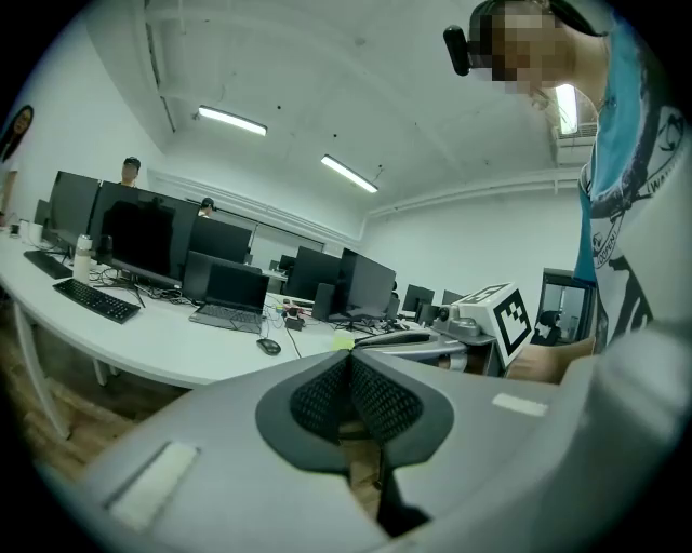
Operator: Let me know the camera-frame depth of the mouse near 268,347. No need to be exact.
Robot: Maybe 0.51m.
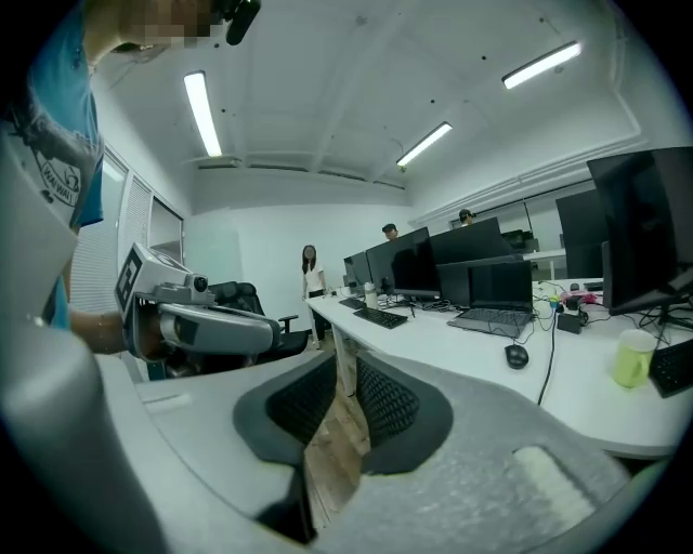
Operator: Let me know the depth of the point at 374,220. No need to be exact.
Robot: Maybe 3.68m.
